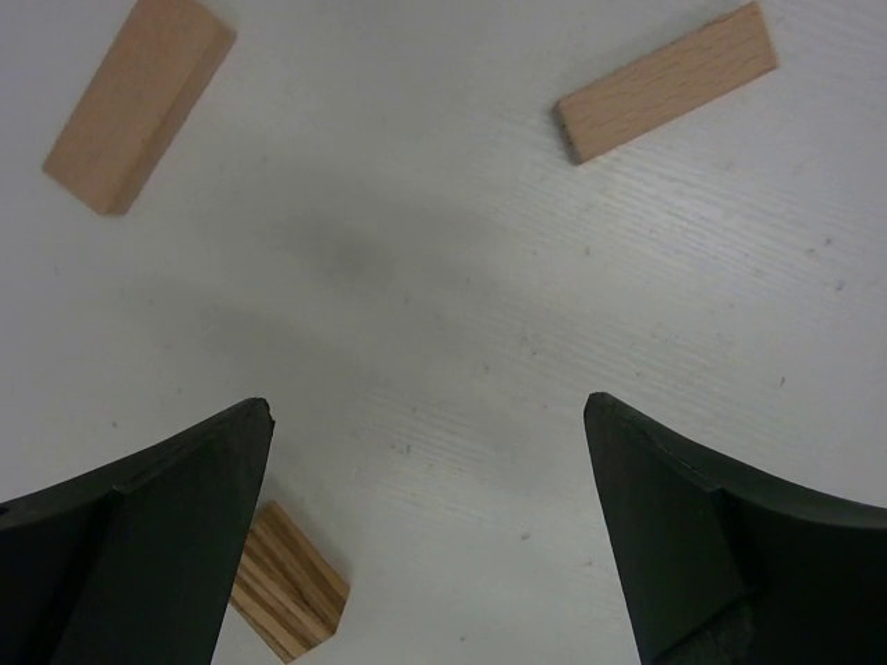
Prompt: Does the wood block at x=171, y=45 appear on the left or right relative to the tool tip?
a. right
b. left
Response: b

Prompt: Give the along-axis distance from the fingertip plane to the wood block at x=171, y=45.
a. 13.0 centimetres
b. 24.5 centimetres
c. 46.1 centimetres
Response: a

